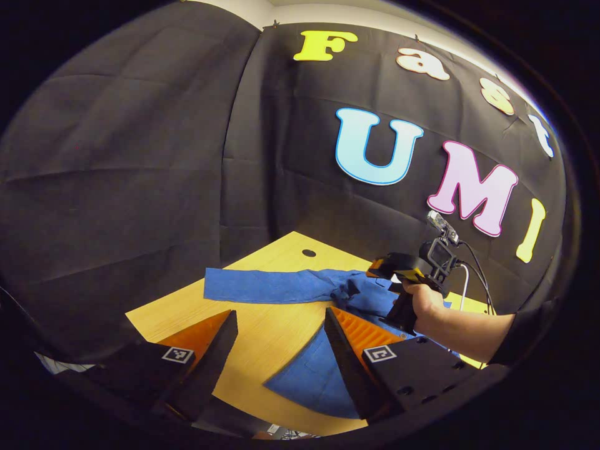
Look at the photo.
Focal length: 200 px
The spot at (311, 363) is at a depth of 260 mm.
From the lens, the spot at (345, 194) is about 745 mm away.
The spot at (225, 98) has a depth from the camera of 648 mm.
distance from the spot at (345, 194) to the spot at (275, 199) is roughly 300 mm
